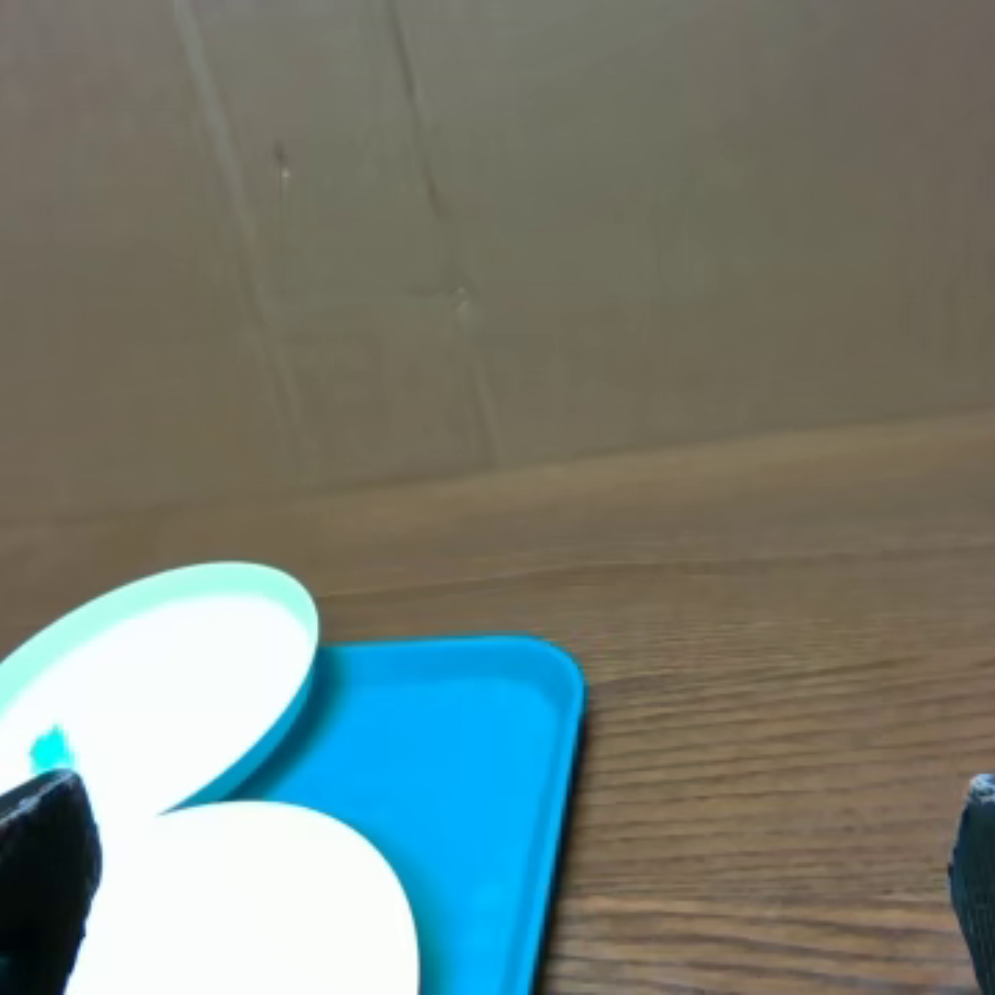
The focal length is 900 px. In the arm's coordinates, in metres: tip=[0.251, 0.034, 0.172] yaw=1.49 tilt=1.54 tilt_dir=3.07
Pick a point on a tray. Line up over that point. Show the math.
Tray: pixel (471, 747)
Where the gripper would land: below the picture
Gap right in the picture: about -0.061 m
Gap up in the picture: about 0.220 m
Picture right, in the arm's axes = (cos(yaw), sin(yaw)) = (cos(1.49), sin(1.49)) = (0.081, 0.997)
Picture up, in the arm's axes = (-sin(yaw), cos(yaw)) = (-0.997, 0.081)
Move = gap right * picture right + gap up * picture up = -0.061 * (0.081, 0.997) + 0.220 * (-0.997, 0.081) = (-0.224, -0.043) m
Goal = tip + move = (0.251, 0.034) + (-0.224, -0.043) = (0.027, -0.009) m
Distance to move = sqrt((-0.224)^2 + (-0.043)^2) = 0.228 m
Lined up before moving (within 0.02 m)? 0.228 >= 0.02, so no
